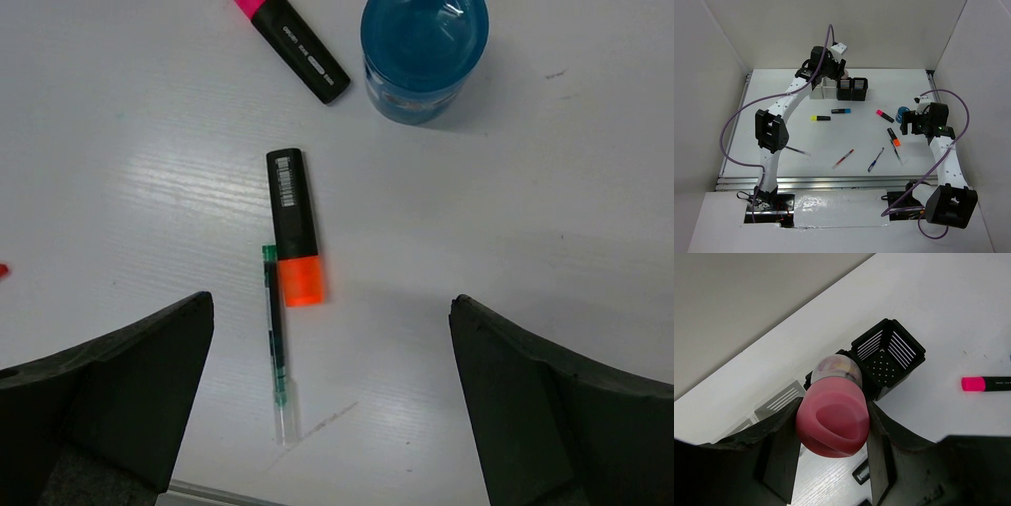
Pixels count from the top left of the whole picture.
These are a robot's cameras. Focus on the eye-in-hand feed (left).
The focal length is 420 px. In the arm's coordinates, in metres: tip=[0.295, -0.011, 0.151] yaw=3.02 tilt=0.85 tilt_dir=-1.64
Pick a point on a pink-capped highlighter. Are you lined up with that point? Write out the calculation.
Pink-capped highlighter: at (295, 42)
Going straight down, the gripper lands at: (352, 272)
Error right in the picture ≈ -0.035 m
Error up in the picture ≈ 0.150 m
Picture right, in the arm's axes = (cos(yaw), sin(yaw)) = (cos(3.02), sin(3.02)) = (-0.993, 0.121)
Picture up, in the arm's axes = (-sin(yaw), cos(yaw)) = (-0.121, -0.993)
Move = error right × picture right + error up × picture up = -0.035 × (-0.993, 0.121) + 0.150 × (-0.121, -0.993) = (0.017, -0.153) m
Goal = tip + move = (0.295, -0.011) + (0.017, -0.153) = (0.312, -0.164) m
Length of the move = √(0.017² + (-0.153)²) = 0.154 m
Lined up (within 0.02 m)? 0.154 ≥ 0.02, so no
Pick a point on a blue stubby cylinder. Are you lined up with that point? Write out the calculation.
Blue stubby cylinder: at (423, 47)
Going straight down, the gripper lands at: (352, 272)
Error right in the picture ≈ 0.040 m
Error up in the picture ≈ 0.120 m
Picture right, in the arm's axes = (cos(yaw), sin(yaw)) = (cos(3.02), sin(3.02)) = (-0.993, 0.121)
Picture up, in the arm's axes = (-sin(yaw), cos(yaw)) = (-0.121, -0.993)
Move = error right × picture right + error up × picture up = 0.040 × (-0.993, 0.121) + 0.120 × (-0.121, -0.993) = (-0.054, -0.114) m
Goal = tip + move = (0.295, -0.011) + (-0.054, -0.114) = (0.241, -0.125) m
Length of the move = √((-0.054)² + (-0.114)²) = 0.126 m
Lined up (within 0.02 m)? 0.126 ≥ 0.02, so no
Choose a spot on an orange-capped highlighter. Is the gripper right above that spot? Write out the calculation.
Orange-capped highlighter: at (293, 227)
Going straight down, the gripper lands at: (352, 272)
Error right in the picture ≈ -0.038 m
Error up in the picture ≈ 0.032 m
Picture right, in the arm's axes = (cos(yaw), sin(yaw)) = (cos(3.02), sin(3.02)) = (-0.993, 0.121)
Picture up, in the arm's axes = (-sin(yaw), cos(yaw)) = (-0.121, -0.993)
Move = error right × picture right + error up × picture up = -0.038 × (-0.993, 0.121) + 0.032 × (-0.121, -0.993) = (0.034, -0.036) m
Goal = tip + move = (0.295, -0.011) + (0.034, -0.036) = (0.329, -0.047) m
Length of the move = √(0.034² + (-0.036)²) = 0.050 m
Lined up (within 0.02 m)? 0.050 ≥ 0.02, so no
